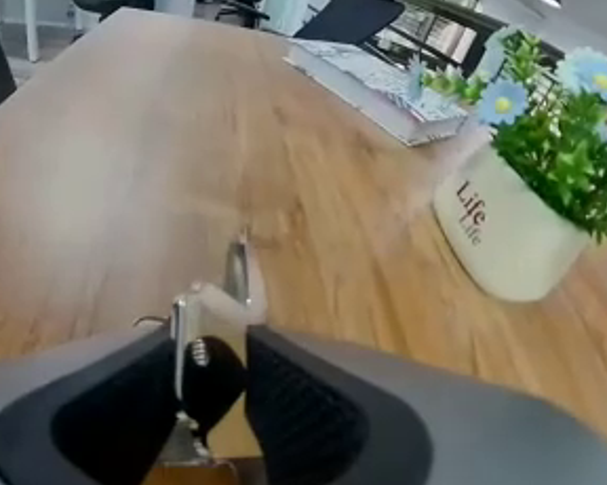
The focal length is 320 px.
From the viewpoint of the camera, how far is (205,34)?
43.2 cm

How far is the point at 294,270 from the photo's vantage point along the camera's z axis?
0.193m

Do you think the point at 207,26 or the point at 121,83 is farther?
the point at 207,26

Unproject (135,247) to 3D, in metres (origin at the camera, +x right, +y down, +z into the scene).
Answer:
(-0.090, 0.006, 0.157)

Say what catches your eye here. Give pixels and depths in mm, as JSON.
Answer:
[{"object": "white pot", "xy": [504, 235], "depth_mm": 229}, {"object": "table", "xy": [144, 138], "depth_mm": 214}]

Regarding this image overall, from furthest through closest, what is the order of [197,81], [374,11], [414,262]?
[374,11] → [197,81] → [414,262]

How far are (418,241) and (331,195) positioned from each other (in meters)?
0.078

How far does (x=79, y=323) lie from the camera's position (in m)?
0.120

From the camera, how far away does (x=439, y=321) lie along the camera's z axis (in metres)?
0.213

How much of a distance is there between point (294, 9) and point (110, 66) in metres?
2.778

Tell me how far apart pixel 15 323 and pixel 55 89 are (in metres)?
0.229

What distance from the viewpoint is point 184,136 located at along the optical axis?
0.767ft

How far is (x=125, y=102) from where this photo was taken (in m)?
0.233

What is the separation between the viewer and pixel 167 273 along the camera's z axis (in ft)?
0.514

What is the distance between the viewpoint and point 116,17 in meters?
0.379

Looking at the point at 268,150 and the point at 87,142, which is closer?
the point at 87,142

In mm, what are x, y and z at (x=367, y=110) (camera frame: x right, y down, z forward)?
(89, -166, 394)

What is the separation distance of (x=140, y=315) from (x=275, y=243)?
0.307ft
